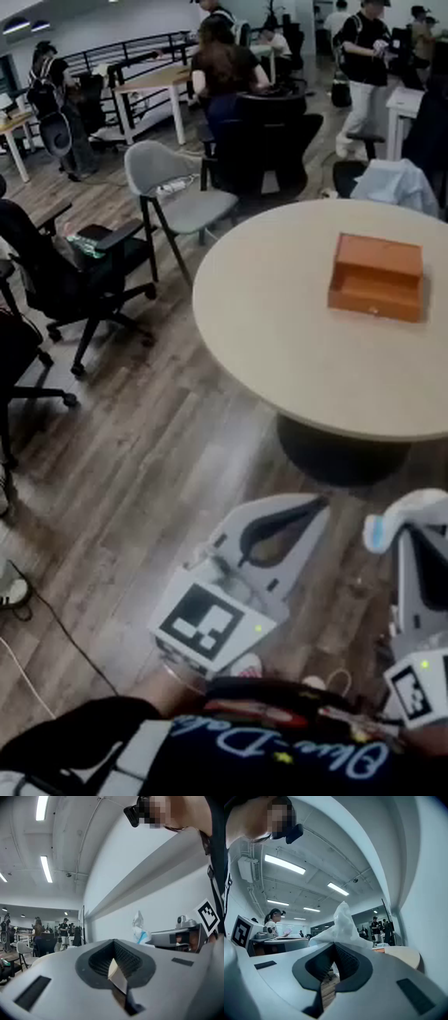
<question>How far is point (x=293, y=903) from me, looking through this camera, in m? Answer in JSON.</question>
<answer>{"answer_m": 4.74}</answer>
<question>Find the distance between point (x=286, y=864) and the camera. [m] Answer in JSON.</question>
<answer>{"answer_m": 1.36}</answer>
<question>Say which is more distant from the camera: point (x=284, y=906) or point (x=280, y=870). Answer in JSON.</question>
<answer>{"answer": "point (x=284, y=906)"}</answer>
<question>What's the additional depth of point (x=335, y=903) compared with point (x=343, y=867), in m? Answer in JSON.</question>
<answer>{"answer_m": 3.08}</answer>
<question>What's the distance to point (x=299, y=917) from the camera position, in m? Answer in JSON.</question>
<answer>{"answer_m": 5.89}</answer>
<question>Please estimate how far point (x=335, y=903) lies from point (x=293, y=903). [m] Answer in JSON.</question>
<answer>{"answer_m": 3.38}</answer>
